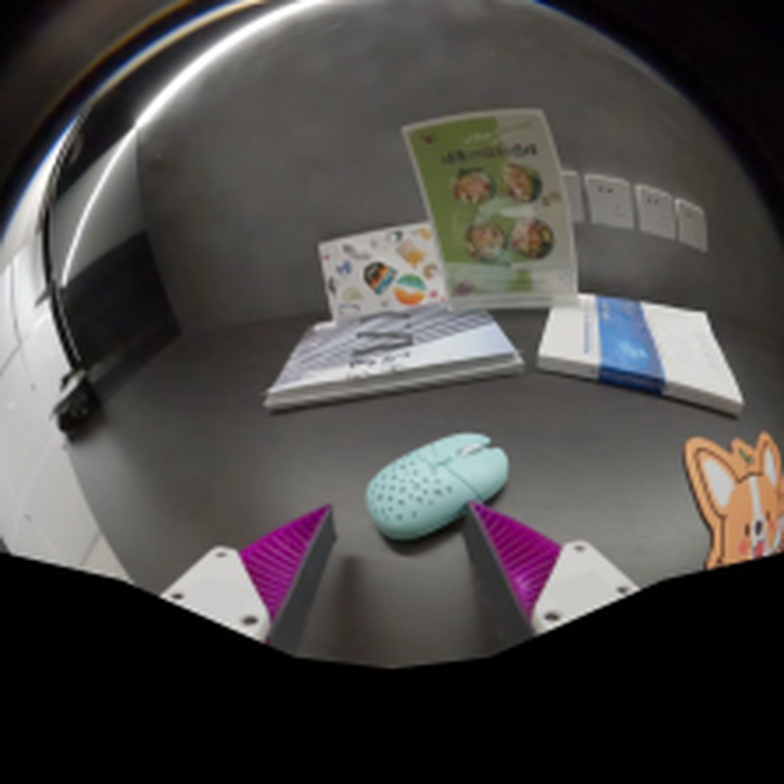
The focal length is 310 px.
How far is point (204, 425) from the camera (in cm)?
36.5
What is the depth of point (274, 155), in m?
0.446
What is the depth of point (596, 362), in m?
0.267
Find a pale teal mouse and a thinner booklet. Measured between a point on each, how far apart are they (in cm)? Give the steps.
Pale teal mouse: pixel (428, 488), depth ≈ 18.4 cm
Thinner booklet: pixel (421, 348), depth ≈ 38.1 cm
Offset in the image plane ≈ 11.5 cm
Depth offset = 38.1 - 18.4 = 19.7 cm
Distance = sqrt(offset in the image plane^2 + depth offset^2) = sqrt(11.5^2 + 19.7^2) = 22.8 cm
